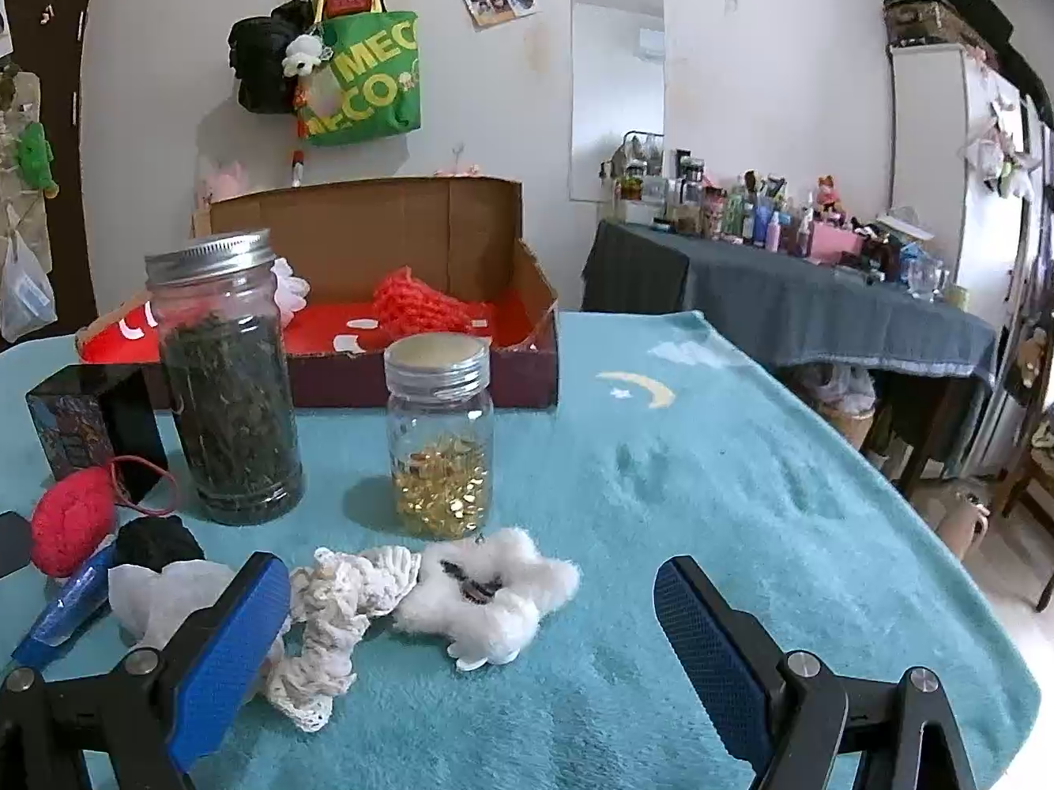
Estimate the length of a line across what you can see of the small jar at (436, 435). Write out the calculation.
Actual size ≈ 4.2 cm
Endpoints: (387, 437), (493, 433)
Size in the image = √((493 - 387)² + (437 - 433)²) = 106 px
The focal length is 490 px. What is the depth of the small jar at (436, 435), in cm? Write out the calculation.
Distance = focal length × actual size / size in the image = 490 × 4.2 / 106 = 19.4 cm
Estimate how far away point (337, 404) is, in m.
0.309
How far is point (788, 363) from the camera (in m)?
0.847
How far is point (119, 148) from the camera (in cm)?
118.8
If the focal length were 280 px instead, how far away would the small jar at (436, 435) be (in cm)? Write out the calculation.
Distance = focal length × actual size / size in the image = 280 × 4.2 / 106 = 11.1 cm
